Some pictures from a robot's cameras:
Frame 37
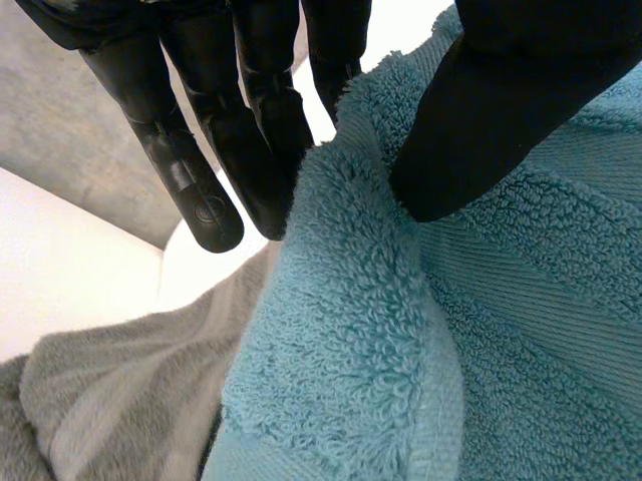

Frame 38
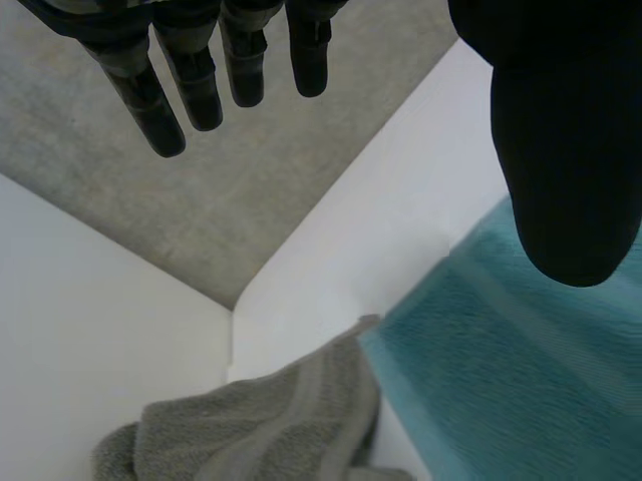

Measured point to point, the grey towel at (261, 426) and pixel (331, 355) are 8.2 centimeters apart.
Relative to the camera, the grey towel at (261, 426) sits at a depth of 30.8 centimeters.
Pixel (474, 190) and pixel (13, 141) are 59.2 centimeters apart.
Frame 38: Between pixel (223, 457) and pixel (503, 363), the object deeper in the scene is pixel (223, 457).
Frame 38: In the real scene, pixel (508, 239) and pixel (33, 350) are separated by 42.3 centimeters, point to point.
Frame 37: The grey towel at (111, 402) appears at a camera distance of 23.3 centimeters.
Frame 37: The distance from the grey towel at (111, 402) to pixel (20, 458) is 5.2 centimeters.
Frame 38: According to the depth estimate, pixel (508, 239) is 25.1 centimeters from the camera.
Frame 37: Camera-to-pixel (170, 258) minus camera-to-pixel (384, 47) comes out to 20.6 centimeters.
